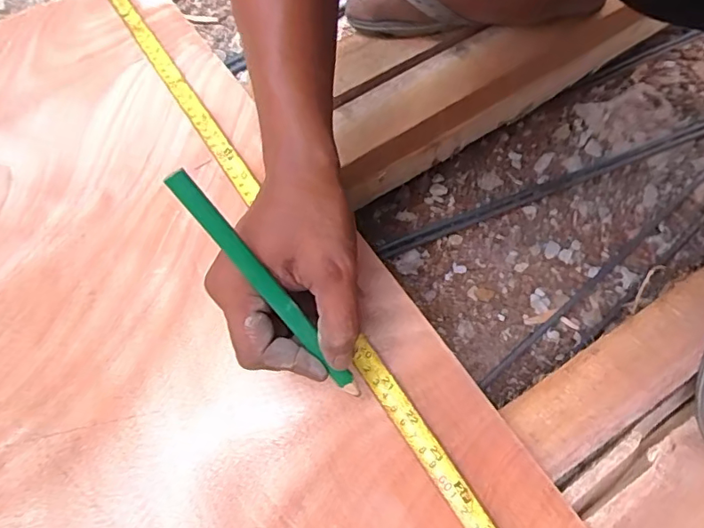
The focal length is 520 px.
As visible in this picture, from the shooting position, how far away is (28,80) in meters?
0.474

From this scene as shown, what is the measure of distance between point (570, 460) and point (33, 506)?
1.056 feet

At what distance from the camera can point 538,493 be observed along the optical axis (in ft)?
0.971

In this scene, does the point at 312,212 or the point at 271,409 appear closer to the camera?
the point at 312,212

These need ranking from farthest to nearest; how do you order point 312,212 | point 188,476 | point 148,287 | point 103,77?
point 103,77 → point 148,287 → point 188,476 → point 312,212

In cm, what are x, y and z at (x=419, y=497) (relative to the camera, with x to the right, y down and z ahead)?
(4.0, 13.6, 30.0)

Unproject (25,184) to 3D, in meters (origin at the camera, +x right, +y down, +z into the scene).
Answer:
(-0.260, -0.064, 0.425)

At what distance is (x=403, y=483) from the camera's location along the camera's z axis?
30.4cm

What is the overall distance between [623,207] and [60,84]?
1.803 feet

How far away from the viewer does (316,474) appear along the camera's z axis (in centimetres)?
31.0

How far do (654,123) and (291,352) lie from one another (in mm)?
482

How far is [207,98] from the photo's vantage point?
0.452 m

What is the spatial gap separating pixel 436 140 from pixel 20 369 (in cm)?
36.9

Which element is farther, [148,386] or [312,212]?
[148,386]

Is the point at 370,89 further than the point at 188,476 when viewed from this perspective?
Yes

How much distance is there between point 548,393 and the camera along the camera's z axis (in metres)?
0.334

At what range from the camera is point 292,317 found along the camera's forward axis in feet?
0.906

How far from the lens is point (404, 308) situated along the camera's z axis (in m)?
0.351

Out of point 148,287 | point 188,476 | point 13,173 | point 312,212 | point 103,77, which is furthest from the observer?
point 103,77

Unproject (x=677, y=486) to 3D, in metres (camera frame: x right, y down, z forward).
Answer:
(0.195, 0.133, 0.300)

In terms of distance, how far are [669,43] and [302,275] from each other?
0.583 metres

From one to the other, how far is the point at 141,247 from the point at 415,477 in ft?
0.832

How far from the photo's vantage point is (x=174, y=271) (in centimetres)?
37.8
